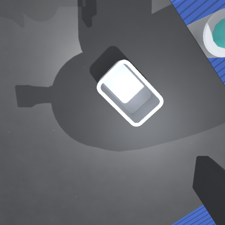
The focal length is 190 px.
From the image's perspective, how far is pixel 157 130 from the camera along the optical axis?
0.432 meters

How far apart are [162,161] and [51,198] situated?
0.966ft

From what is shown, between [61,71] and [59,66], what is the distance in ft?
0.038

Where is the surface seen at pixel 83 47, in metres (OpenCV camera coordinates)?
(-0.059, -0.133, 0.381)

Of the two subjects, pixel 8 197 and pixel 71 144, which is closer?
pixel 71 144

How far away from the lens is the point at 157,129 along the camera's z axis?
43.1 cm

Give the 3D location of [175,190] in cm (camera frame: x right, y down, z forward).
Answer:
(16.0, 20.0, 47.5)

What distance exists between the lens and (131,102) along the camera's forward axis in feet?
1.343

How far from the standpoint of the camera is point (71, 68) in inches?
15.40

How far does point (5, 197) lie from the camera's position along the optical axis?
470 mm

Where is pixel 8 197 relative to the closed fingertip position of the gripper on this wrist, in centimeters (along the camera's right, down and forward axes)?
(-25.3, 18.5, 37.6)

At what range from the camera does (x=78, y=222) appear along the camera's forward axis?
49.5 centimetres

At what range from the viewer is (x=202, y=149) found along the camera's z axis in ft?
1.466

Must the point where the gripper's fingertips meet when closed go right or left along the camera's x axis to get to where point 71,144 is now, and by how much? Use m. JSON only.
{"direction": "left", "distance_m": 0.085}

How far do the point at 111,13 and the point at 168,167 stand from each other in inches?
14.54

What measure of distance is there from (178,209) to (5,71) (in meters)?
0.532

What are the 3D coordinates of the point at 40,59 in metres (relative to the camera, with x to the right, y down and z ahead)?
(-0.149, -0.109, 0.385)

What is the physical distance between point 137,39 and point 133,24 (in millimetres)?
28

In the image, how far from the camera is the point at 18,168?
0.449 meters

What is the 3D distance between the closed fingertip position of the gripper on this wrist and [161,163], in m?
0.393

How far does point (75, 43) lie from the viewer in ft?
1.242

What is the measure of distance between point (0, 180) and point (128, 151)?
1.052 feet
